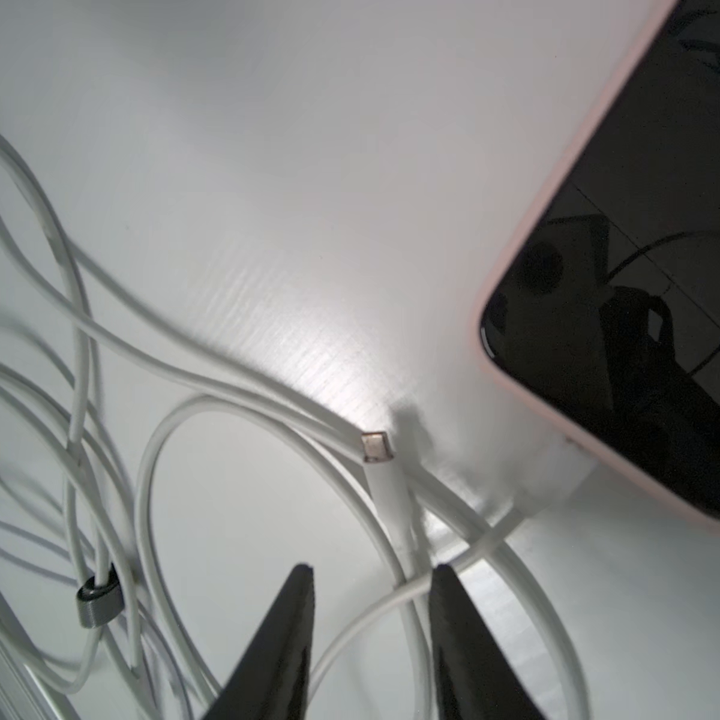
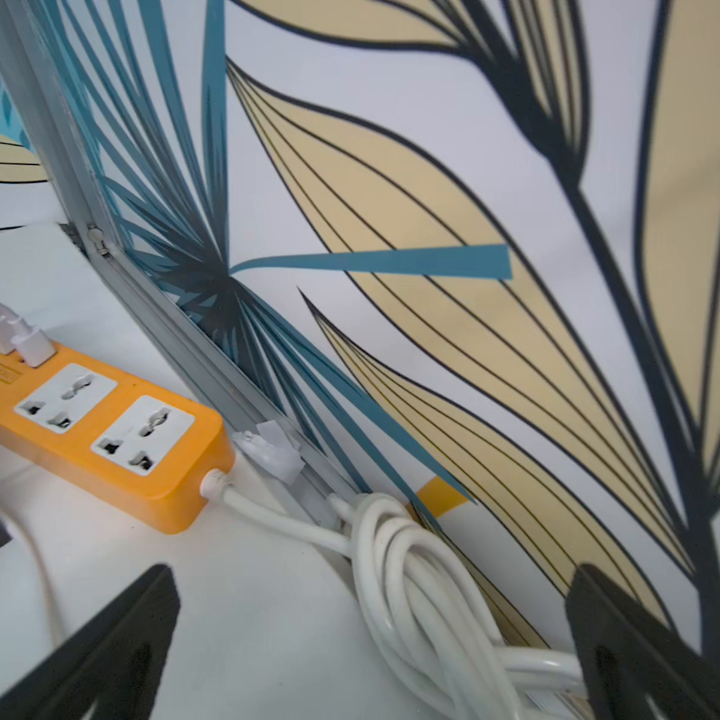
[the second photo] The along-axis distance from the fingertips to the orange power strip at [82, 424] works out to 9.9 cm.
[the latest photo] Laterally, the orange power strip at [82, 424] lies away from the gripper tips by 14.2 cm to the left.
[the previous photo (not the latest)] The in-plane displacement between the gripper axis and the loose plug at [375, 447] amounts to 0.1 cm to the right and 1.2 cm up.
